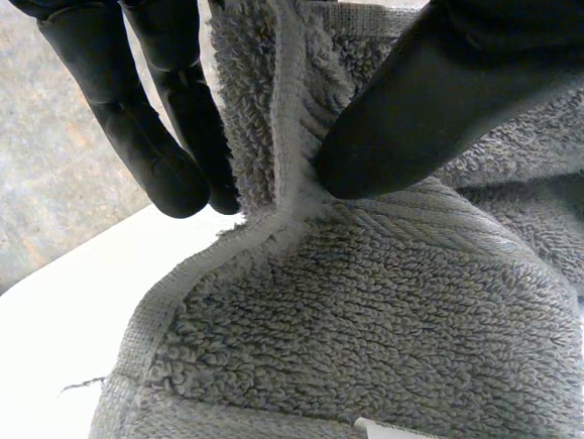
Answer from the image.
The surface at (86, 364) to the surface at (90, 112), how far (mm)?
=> 376 millimetres
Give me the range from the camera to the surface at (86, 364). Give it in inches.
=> 16.6 inches
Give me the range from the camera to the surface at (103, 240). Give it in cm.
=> 63.5 centimetres
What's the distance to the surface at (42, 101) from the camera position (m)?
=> 0.575 metres
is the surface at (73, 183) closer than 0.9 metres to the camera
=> yes
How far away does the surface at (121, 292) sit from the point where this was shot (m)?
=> 0.502 metres
